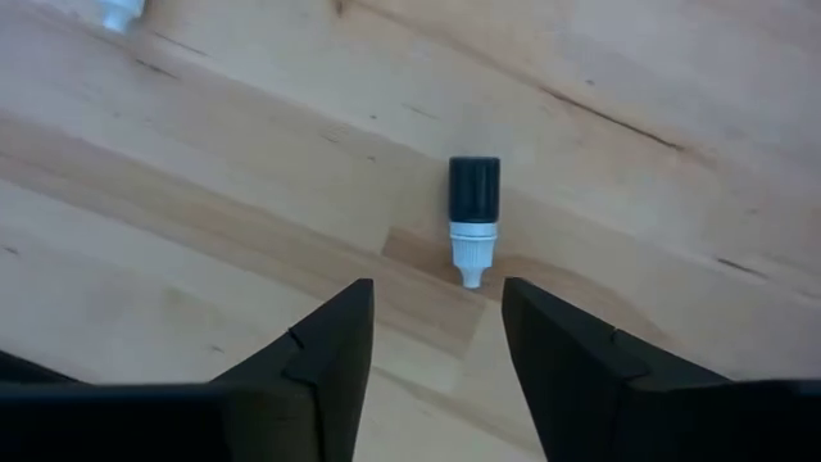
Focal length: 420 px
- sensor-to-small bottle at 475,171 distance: 6 inches
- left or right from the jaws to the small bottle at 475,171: right
